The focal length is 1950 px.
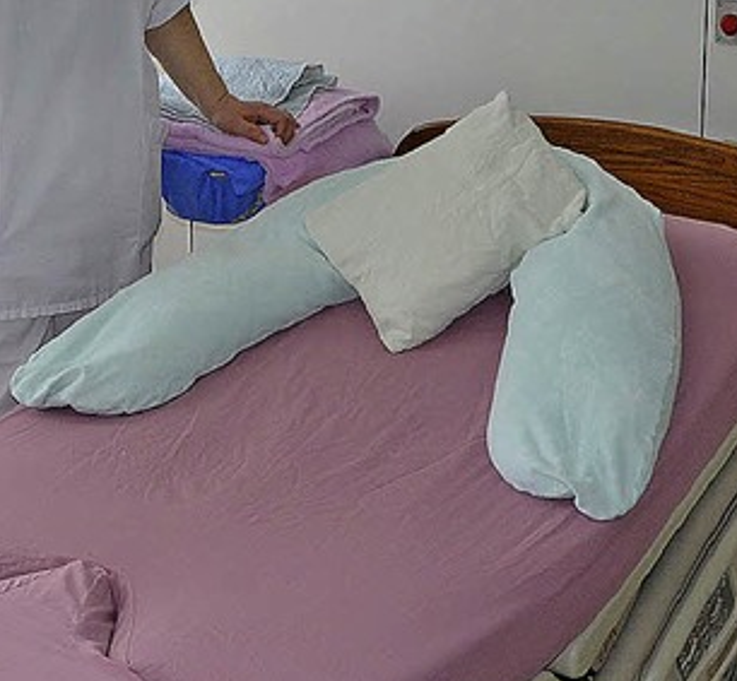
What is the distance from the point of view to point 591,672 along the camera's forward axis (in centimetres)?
207

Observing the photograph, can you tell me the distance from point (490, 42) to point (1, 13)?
95 centimetres

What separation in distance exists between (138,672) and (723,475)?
84cm

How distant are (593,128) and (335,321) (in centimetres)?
62

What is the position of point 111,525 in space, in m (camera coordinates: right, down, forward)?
(-0.27, 0.20, 2.12)

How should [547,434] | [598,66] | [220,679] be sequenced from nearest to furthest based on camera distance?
[220,679] → [547,434] → [598,66]

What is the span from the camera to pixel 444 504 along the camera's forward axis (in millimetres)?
2140

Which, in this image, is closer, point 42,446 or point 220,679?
point 220,679

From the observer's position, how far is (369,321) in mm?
2583

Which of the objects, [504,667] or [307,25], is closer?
[504,667]

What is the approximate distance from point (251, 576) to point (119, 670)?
23 centimetres

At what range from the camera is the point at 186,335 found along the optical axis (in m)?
2.46

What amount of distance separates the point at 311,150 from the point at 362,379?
0.76 m

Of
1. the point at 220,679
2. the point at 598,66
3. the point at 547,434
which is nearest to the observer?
the point at 220,679

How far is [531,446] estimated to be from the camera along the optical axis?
2.17 m

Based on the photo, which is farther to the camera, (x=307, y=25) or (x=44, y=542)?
(x=307, y=25)

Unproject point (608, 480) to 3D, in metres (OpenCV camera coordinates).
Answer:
(0.26, 0.15, 2.10)

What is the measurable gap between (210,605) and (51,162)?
1.00 meters

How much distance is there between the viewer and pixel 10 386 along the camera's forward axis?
2.63 metres

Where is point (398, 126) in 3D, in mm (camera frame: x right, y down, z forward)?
(53, -380, 3441)

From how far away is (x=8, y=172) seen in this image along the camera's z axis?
272 centimetres

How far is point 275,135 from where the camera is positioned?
3.07m

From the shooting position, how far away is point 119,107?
280cm
